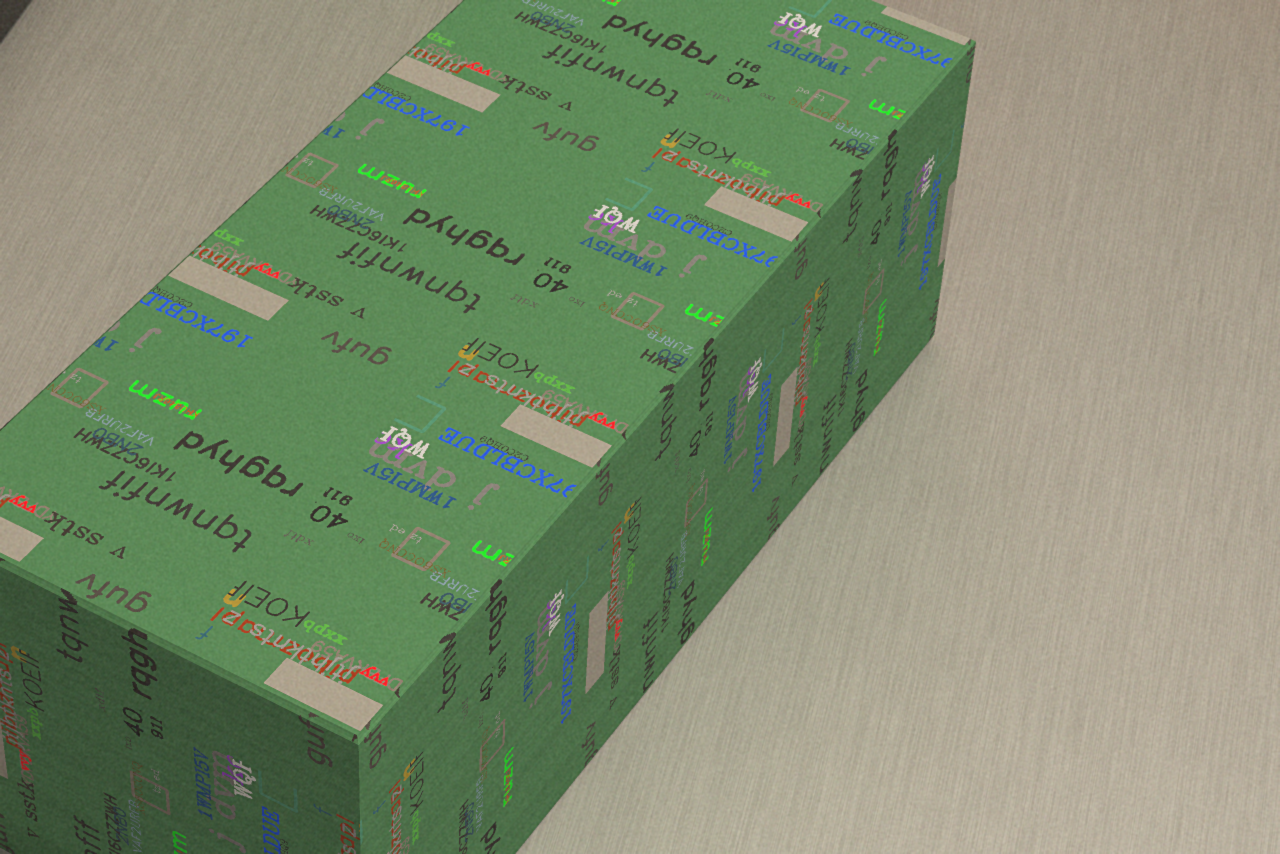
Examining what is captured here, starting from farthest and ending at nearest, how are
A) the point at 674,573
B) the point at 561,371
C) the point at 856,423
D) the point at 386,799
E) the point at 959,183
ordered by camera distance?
the point at 959,183 → the point at 856,423 → the point at 674,573 → the point at 561,371 → the point at 386,799

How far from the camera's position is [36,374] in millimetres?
611

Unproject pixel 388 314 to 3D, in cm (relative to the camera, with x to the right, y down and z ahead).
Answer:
(-3.8, -1.7, 52.4)

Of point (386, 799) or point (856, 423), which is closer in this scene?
point (386, 799)

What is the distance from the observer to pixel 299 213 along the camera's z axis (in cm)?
54.0

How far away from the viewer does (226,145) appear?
65.8cm

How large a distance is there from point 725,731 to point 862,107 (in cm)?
10.5

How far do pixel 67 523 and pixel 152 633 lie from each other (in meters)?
0.03

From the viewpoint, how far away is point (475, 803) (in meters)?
0.51

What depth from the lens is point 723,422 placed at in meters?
0.54

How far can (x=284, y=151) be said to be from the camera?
25.90 inches

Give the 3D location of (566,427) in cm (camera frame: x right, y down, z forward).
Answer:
(-1.1, 0.0, 50.8)

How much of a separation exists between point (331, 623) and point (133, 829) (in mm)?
55

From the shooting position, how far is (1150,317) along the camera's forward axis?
0.64 meters

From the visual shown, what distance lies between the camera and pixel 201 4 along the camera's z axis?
2.263ft

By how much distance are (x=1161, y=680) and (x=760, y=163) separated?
0.358 feet

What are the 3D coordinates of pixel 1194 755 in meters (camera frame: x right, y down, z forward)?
(0.090, 0.053, 0.559)

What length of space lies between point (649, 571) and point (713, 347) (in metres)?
0.04

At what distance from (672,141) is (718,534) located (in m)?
0.07

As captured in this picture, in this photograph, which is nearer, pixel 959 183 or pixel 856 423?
pixel 856 423

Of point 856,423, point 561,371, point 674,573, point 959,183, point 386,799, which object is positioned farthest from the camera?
point 959,183

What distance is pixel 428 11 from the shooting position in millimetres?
691
